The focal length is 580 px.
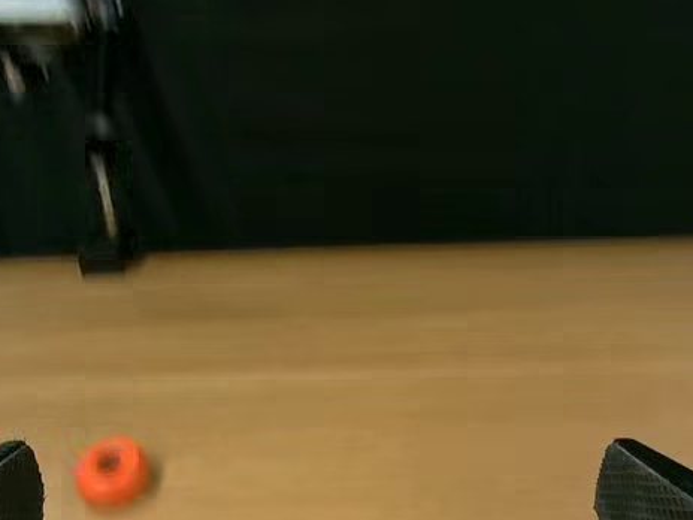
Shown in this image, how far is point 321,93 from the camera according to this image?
669 mm

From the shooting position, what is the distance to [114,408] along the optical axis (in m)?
0.41

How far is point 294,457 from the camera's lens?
0.37 metres

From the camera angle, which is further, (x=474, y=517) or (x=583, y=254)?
(x=583, y=254)

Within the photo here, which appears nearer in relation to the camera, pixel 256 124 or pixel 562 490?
pixel 562 490

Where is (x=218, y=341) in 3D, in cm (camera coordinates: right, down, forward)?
(-11.0, 7.0, 49.4)

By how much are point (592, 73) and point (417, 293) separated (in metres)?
0.33

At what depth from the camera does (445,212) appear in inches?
28.69

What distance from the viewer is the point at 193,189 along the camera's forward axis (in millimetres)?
712

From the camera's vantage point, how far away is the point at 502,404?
417 millimetres

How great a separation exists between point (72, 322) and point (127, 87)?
0.956ft

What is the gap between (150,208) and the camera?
72.1 cm

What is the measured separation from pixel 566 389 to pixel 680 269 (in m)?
0.26

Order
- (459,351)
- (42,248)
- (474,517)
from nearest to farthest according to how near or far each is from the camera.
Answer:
(474,517), (459,351), (42,248)

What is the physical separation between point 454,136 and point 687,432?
0.41m

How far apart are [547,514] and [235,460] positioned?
189 mm

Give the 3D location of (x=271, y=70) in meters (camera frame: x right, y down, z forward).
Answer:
(-0.086, -0.216, 0.657)

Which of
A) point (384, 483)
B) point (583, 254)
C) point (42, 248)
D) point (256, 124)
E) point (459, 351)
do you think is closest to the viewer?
point (384, 483)

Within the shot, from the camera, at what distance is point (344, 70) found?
659 millimetres

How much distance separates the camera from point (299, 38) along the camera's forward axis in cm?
64.4

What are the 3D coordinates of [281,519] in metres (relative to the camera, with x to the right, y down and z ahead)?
(-0.037, 0.148, 0.327)

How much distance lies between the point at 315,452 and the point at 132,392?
0.511ft

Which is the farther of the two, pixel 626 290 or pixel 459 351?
pixel 626 290
